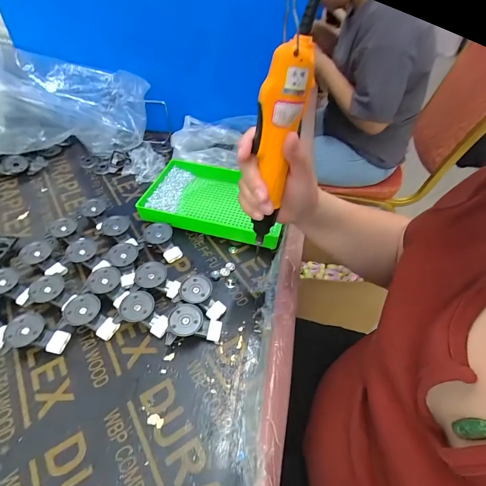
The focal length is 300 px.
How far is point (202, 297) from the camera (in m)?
0.40
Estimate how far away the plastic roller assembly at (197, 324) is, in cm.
38.3
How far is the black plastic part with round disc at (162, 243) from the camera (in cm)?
47.5
